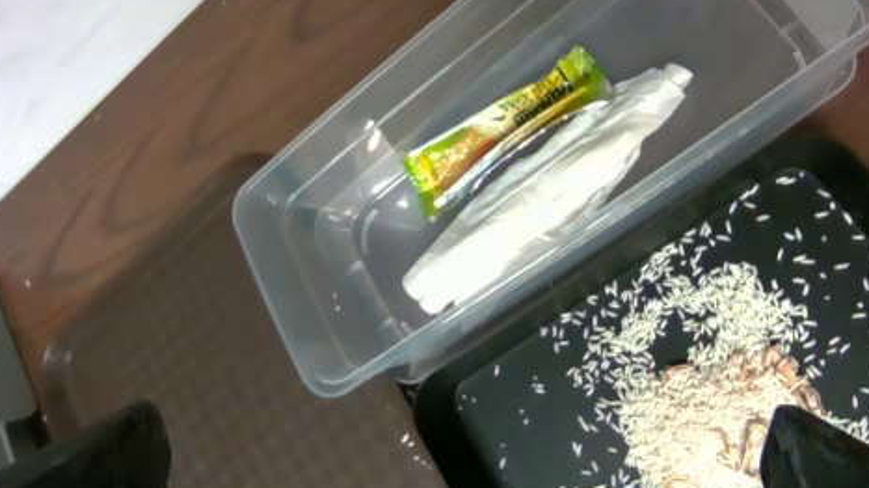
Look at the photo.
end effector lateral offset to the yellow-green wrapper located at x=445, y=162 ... left: 1.0 cm
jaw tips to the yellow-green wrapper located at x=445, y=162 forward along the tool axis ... 29.0 cm
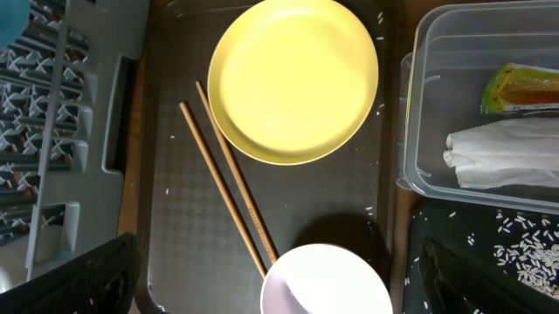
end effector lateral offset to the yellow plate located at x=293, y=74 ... right: 1.7 cm
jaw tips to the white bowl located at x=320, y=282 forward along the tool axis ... 14.5 cm
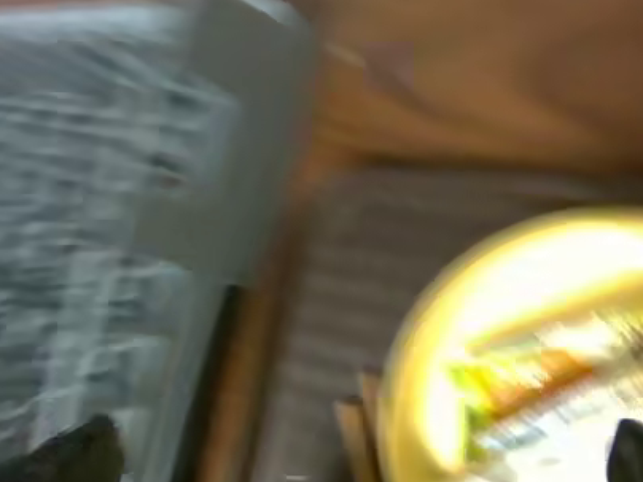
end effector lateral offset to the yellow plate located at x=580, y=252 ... right: 9.3 cm
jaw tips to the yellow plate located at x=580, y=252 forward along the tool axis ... 13.2 cm
